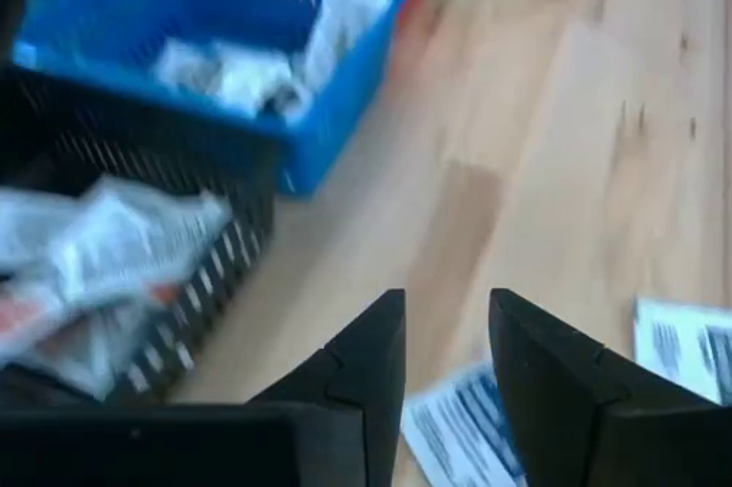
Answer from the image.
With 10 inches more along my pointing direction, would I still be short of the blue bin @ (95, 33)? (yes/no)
no
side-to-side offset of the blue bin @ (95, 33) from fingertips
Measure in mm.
left 169 millimetres
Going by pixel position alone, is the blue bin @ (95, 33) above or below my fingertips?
above
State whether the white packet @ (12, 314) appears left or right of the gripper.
left
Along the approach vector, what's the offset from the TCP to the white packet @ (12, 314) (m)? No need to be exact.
approximately 0.04 metres
